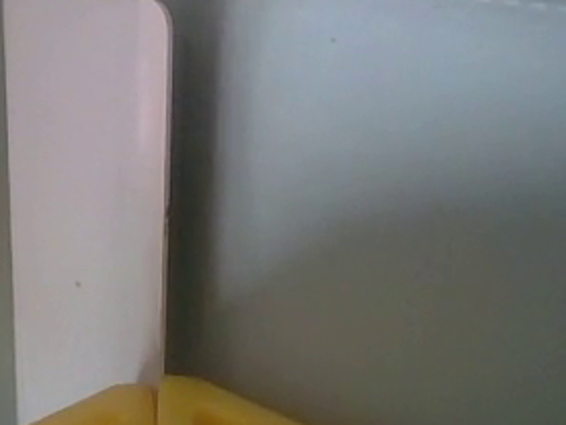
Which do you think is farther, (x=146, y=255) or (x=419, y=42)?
(x=146, y=255)

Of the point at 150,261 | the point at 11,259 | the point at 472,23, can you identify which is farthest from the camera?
the point at 11,259

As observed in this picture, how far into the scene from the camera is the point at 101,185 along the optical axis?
3.75 inches

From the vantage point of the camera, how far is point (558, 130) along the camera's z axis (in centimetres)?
6.6

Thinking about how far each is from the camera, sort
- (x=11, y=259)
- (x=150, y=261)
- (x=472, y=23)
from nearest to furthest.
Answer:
(x=472, y=23) < (x=150, y=261) < (x=11, y=259)

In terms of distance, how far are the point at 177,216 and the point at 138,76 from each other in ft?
0.056

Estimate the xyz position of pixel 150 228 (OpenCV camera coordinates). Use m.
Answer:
(-0.015, 0.002, 0.090)

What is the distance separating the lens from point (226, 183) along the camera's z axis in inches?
3.46

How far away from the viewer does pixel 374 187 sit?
3.03 inches

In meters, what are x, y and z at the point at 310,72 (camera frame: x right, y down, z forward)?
(0.003, -0.013, 0.078)

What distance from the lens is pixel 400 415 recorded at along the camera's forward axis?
81 mm

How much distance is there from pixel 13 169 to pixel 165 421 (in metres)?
0.046

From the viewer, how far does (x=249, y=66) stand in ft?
0.271

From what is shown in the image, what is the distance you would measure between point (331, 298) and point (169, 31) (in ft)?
0.103

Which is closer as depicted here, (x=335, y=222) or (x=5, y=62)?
(x=335, y=222)

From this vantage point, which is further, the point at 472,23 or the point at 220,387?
the point at 220,387

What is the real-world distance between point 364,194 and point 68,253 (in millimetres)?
44

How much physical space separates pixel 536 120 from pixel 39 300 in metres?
0.072

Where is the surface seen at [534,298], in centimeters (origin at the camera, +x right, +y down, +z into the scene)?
(2.0, 0.7, 7.0)

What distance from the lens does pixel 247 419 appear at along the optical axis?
3.25 inches

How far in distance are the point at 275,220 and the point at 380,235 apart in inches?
0.48

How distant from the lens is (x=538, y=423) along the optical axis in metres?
0.073

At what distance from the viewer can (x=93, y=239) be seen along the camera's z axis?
3.90 inches
